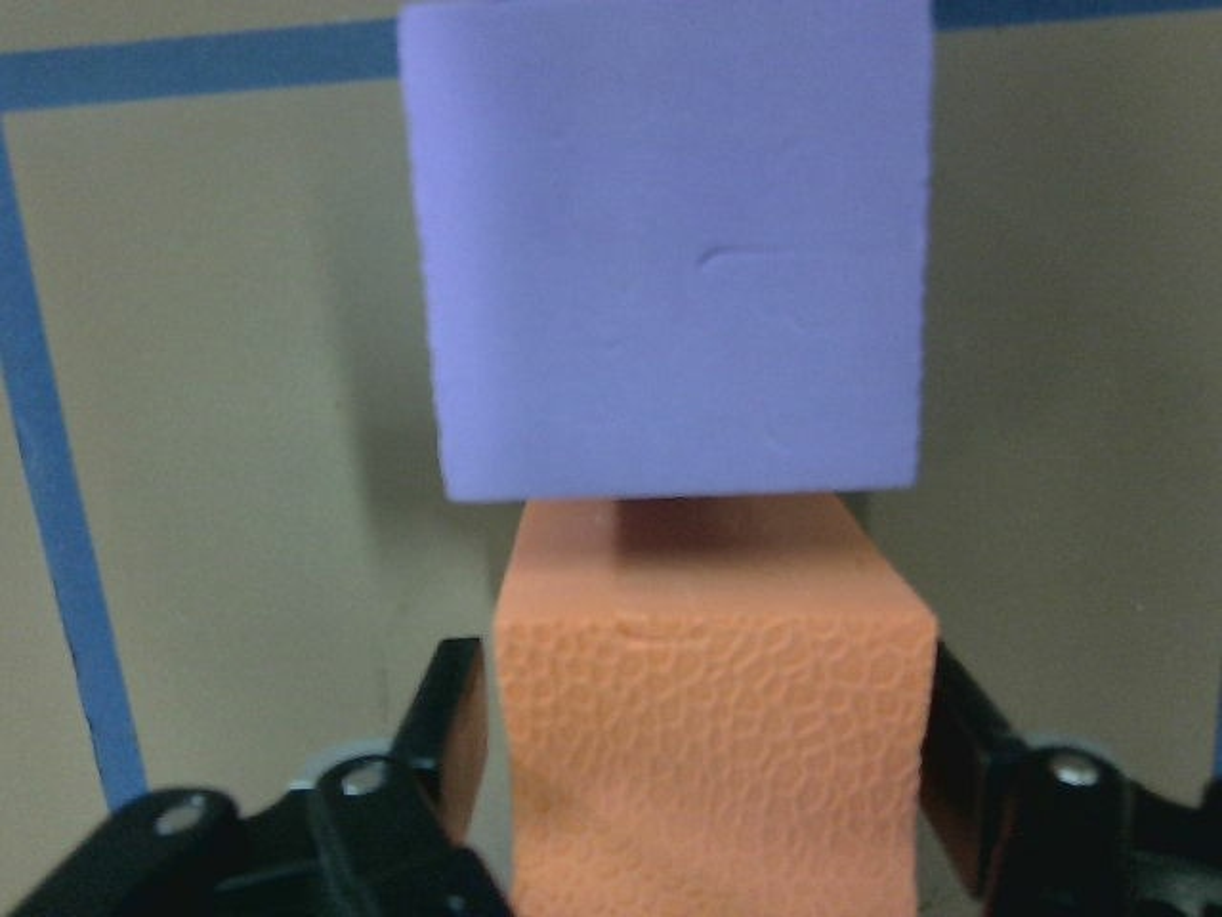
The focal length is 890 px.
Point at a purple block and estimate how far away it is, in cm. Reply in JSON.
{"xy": [673, 191], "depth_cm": 10.0}
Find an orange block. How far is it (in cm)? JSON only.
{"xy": [715, 663], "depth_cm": 11.6}
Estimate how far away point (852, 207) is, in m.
0.100
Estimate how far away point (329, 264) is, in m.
0.164
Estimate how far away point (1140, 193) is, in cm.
16.1
